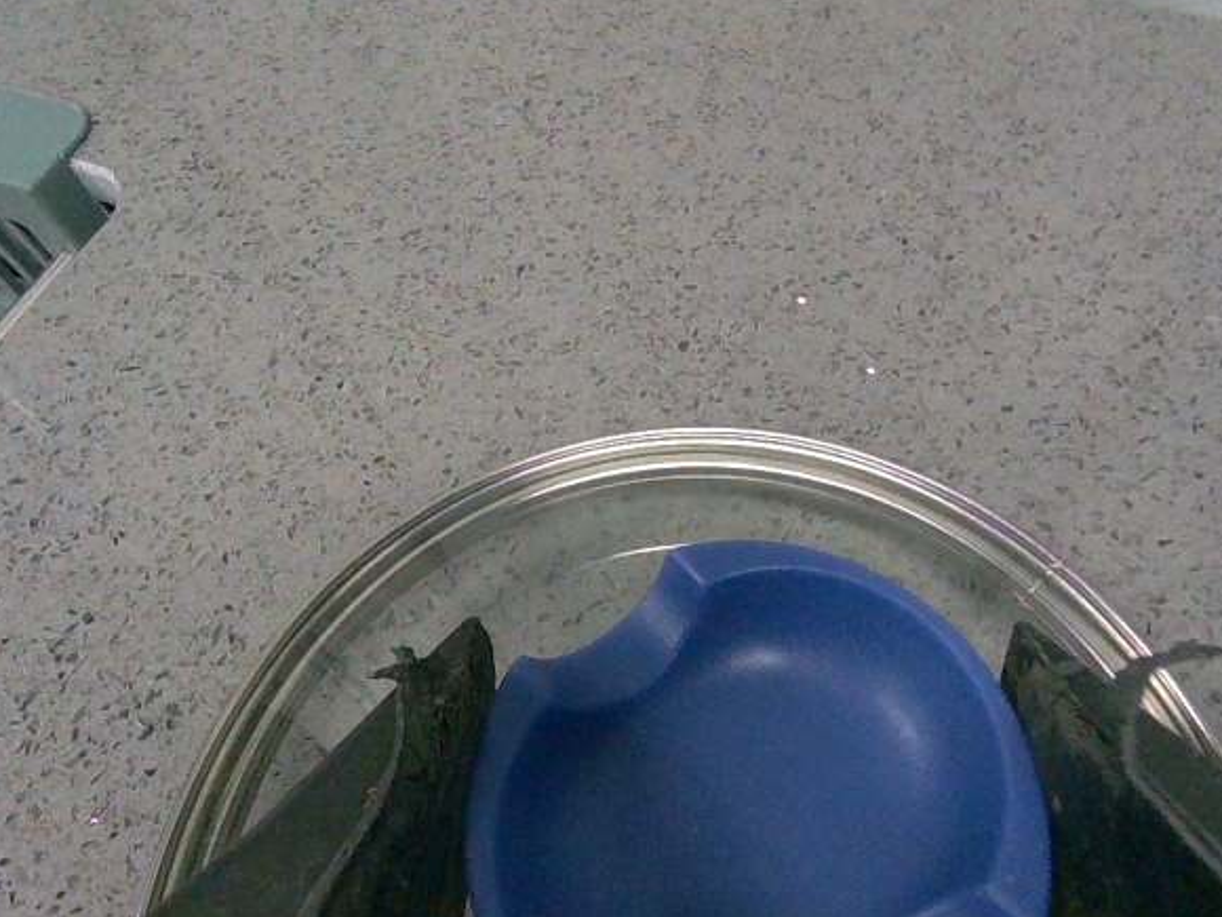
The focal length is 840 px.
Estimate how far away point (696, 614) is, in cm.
9.5
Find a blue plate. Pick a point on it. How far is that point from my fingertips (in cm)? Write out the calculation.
Where the fingertips would meet: pixel (736, 677), depth ≈ 10.2 cm
Blue plate: pixel (770, 791), depth ≈ 9.2 cm
Forward = object depth - fingertip depth = 9.2 - 10.2 = -1.0 cm
Right of the fingertips ≈ 0.3 cm
Down from the fingertips ≈ 1.0 cm
Distance = √(forward² + right² + down²) = √((-1.0)² + 0.3² + 1.0²) = 1.4 cm
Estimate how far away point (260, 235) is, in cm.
22.8
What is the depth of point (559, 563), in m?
0.175
